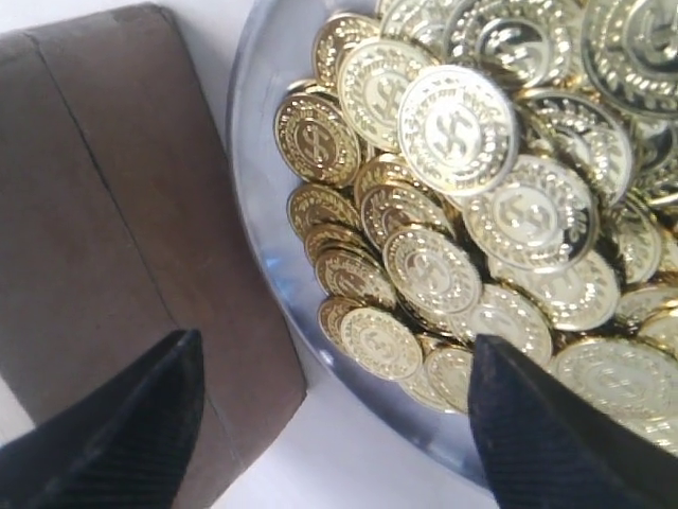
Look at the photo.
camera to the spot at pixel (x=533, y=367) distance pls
100 mm.

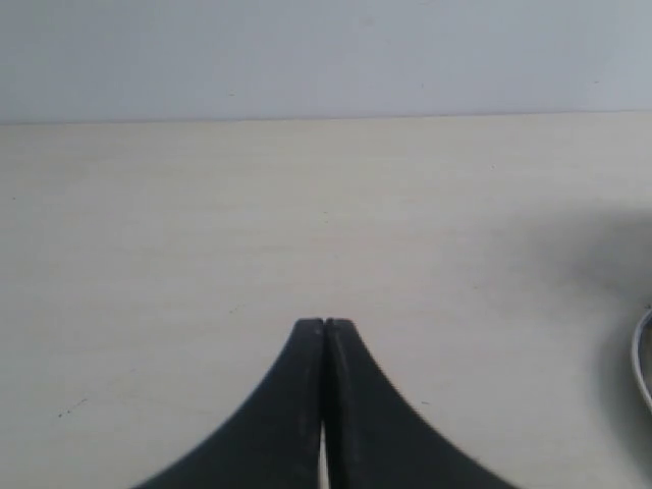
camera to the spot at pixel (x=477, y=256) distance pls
434 mm.

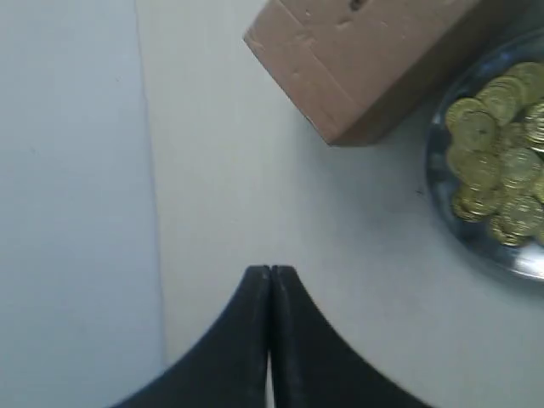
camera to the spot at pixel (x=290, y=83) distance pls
343 mm.

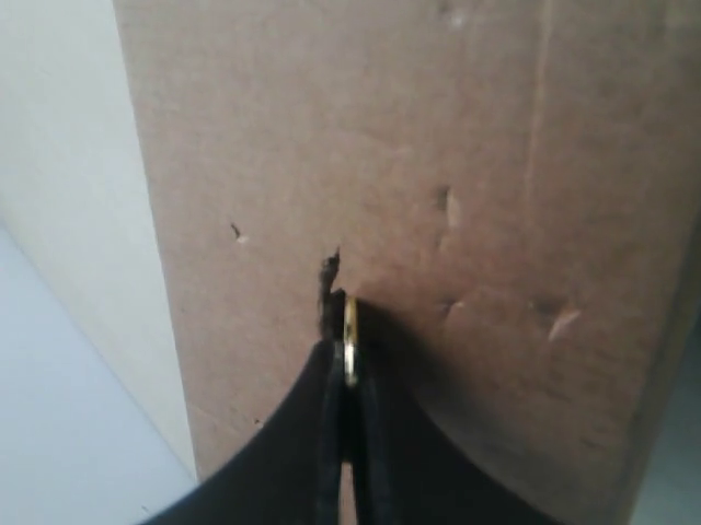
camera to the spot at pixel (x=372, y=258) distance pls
114 mm.

